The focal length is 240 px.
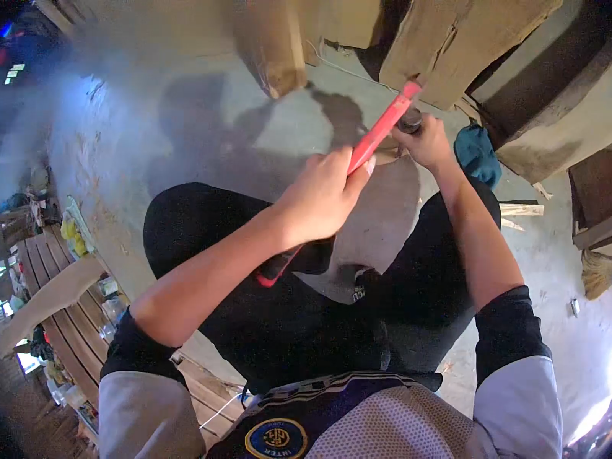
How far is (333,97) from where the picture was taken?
615mm

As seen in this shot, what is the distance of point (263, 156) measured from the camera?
699mm

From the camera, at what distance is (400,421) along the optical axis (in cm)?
14.2

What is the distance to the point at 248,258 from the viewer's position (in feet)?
0.769

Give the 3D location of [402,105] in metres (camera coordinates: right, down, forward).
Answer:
(0.107, -0.140, 0.223)

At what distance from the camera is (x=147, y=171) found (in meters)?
0.843

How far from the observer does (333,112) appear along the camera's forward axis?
2.063ft

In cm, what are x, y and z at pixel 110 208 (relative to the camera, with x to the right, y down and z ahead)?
(-111.5, -12.4, 99.3)

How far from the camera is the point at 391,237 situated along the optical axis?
2.030 feet

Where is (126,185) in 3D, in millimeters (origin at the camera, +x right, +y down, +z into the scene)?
(-889, -221, 907)

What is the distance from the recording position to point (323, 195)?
0.222 metres

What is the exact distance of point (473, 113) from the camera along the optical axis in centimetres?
49.5
